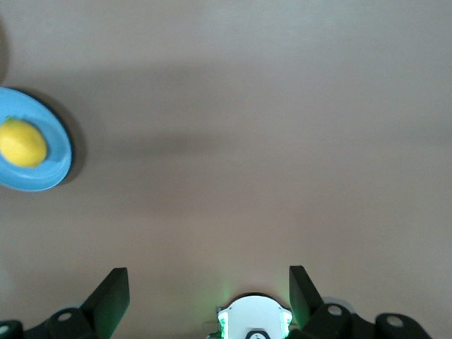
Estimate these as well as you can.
State the up/down offset of the lemon from the gripper's pointing line in the end effector's frame.
Options: 7 cm down | 7 cm up
Answer:
7 cm up
Along the gripper's pointing direction, would the lemon lie beyond a 41 cm advance?
Options: No | Yes
Answer:
No
Need to know: does aligning with the lemon require a leftward move of the jaws?
Options: Yes | No
Answer:
Yes
